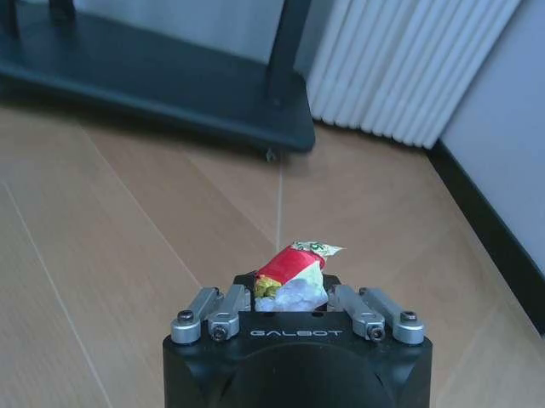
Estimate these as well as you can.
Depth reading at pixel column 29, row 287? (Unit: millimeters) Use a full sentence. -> The scene depth at pixel column 29, row 287 is 350 mm.
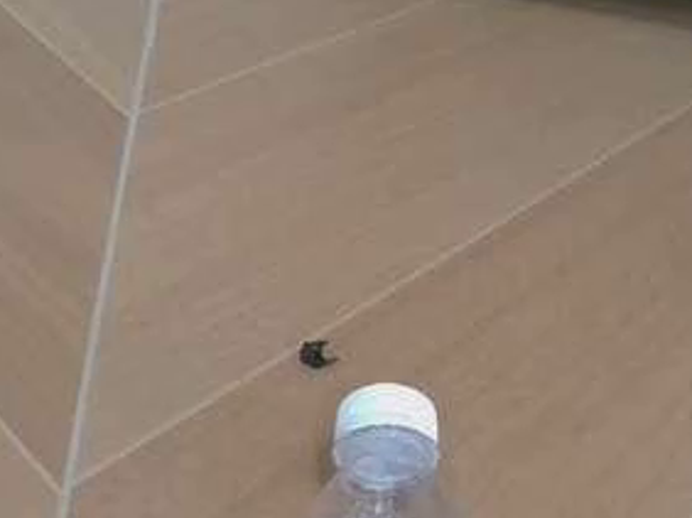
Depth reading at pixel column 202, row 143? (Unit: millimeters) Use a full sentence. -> The scene depth at pixel column 202, row 143 is 430 mm.
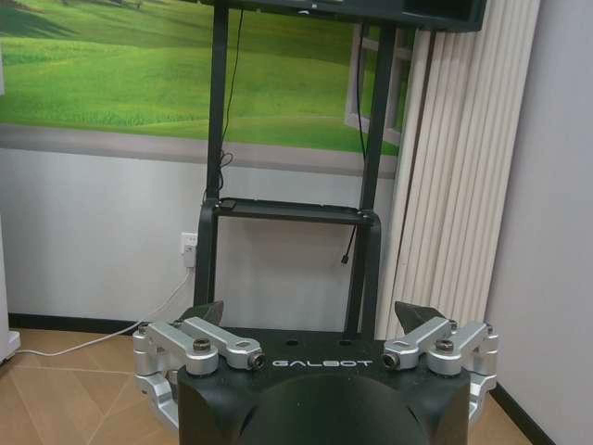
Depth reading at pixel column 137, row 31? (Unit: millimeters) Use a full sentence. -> The scene depth at pixel column 137, row 31 is 1193 mm.
